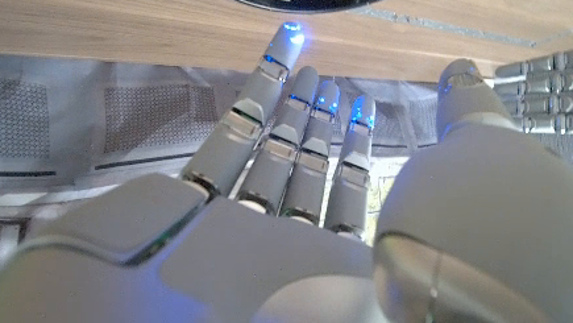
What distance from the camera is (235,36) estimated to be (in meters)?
0.423

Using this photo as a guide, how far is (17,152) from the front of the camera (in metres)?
0.473

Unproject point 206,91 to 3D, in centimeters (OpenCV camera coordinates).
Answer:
(-14.1, -11.8, 54.9)

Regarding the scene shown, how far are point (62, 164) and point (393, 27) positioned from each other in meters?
0.521

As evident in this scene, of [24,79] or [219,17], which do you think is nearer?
[219,17]

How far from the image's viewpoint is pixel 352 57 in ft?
1.716

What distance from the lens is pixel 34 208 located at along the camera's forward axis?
46.3 centimetres

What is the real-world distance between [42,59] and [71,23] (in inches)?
5.87

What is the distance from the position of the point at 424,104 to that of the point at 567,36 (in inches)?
13.67

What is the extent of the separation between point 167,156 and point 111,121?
9.9 centimetres

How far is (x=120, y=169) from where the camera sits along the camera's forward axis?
484mm

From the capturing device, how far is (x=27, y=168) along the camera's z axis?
472 mm

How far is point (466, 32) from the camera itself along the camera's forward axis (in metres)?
0.429

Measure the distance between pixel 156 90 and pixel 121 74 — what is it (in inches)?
2.13

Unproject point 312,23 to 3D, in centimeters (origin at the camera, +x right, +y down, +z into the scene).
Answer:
(3.8, -17.3, 38.7)

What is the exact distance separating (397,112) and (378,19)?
398mm

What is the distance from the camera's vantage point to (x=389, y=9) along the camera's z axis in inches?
14.10

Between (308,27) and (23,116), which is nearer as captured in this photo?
(308,27)

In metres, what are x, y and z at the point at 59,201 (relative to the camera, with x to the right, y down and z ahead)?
(-0.320, 0.051, 0.471)

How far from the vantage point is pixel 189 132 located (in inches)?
20.18

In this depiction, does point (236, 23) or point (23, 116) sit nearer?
point (236, 23)
